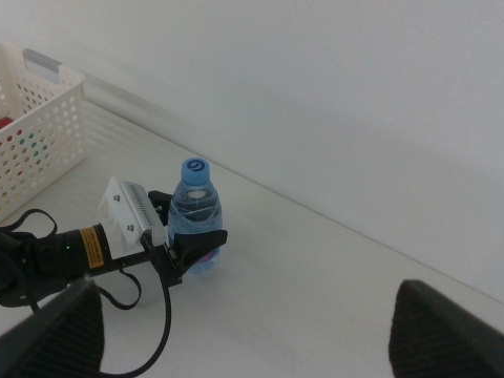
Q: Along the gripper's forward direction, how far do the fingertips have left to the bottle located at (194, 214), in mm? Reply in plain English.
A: The approach-axis offset between the TCP and the bottle located at (194, 214) is 395mm.
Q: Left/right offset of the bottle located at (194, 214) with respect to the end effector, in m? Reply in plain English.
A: To line the gripper up with the bottle located at (194, 214), it needs to move 0.037m left.
